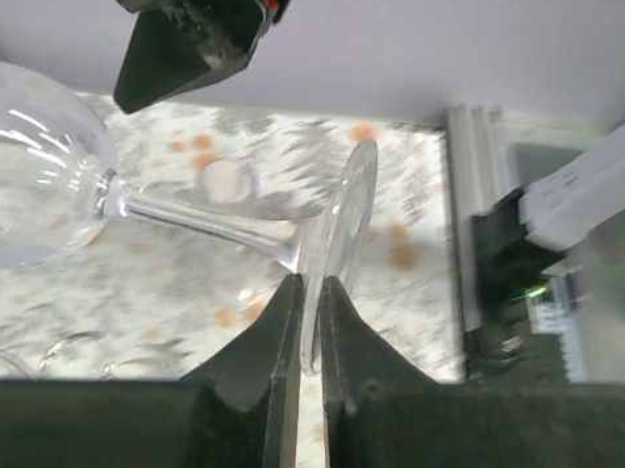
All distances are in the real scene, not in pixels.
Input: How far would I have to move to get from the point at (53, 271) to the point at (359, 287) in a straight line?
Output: 374 mm
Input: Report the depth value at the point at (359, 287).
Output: 645 mm
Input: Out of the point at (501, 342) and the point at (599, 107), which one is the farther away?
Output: The point at (599, 107)
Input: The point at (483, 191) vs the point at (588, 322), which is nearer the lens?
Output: The point at (588, 322)
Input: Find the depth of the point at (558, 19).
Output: 680 mm
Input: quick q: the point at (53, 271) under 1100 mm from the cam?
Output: Yes
